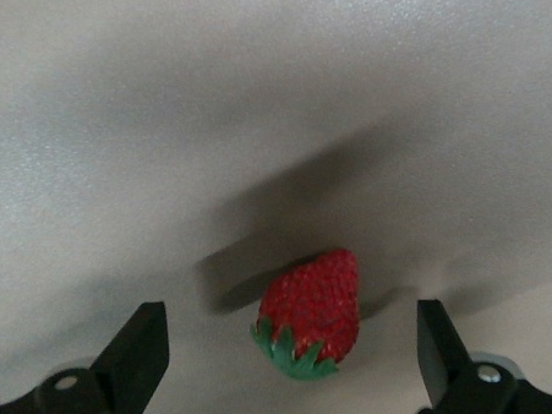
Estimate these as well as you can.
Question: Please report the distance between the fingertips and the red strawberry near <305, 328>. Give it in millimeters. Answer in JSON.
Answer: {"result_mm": 27}

